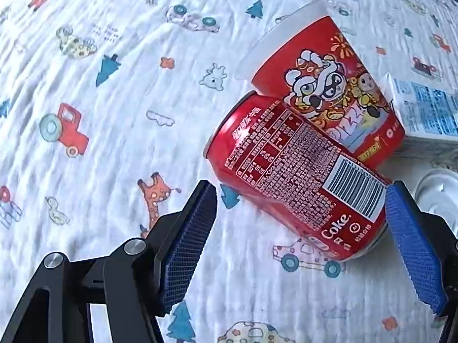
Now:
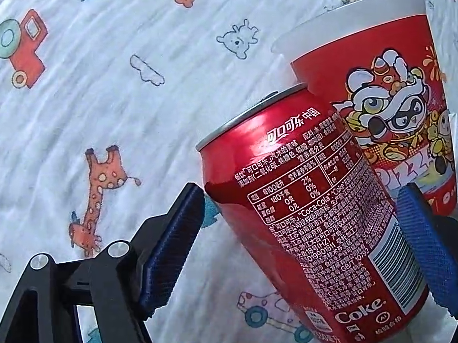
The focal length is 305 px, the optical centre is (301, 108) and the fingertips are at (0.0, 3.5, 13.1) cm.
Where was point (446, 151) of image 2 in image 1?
[375, 100]
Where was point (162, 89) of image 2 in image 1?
[175, 127]
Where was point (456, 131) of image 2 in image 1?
[393, 85]
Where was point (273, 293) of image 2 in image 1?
[297, 241]
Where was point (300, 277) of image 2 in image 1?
[289, 214]
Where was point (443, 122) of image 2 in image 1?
[364, 82]
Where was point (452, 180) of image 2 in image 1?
[391, 119]
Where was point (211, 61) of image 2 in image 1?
[200, 99]
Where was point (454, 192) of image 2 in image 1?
[397, 127]
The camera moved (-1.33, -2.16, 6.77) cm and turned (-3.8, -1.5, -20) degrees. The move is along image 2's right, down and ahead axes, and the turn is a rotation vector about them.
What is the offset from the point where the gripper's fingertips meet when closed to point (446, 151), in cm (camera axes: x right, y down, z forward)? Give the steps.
Match in image 1: (375, 100)
Lens distortion: too large to triangulate
Depth by eye: about 13.7 cm
Right of the camera: about 7.1 cm
Down from the camera: about 2.1 cm
From the fingertips = (right, down, depth) - fingertips = (7.1, 2.1, 13.7) - (0.0, 3.5, 13.1) = (7.1, -1.4, 0.6) cm
Would closing now pinch that exact spot? no
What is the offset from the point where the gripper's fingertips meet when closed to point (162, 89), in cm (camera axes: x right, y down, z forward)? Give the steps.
Match in image 1: (175, 127)
Lens distortion: significant, but it mostly cancels in the depth
Without the rotation = (175, 127) rotated by (3.8, 1.5, 20) degrees = (188, 65)
Shift in x = 188 - 162 = 26 px
Pixels from centre = 188 - 301 = -113 px
Depth = (focal length * move right - pixels from centre * move ahead) / shift = (305 * (-1.33) - (-113) * 6.77) / 26 = (-405.65 - (-765.01)) / 26 = 359.36 / 26 = 13.8 cm
Right of the camera: about -6.8 cm
Down from the camera: about -0.9 cm
From the fingertips = (right, down, depth) - fingertips = (-6.8, -0.9, 13.8) - (0.0, 3.5, 13.1) = (-6.8, -4.4, 0.7) cm
Would closing now pinch that exact spot? no
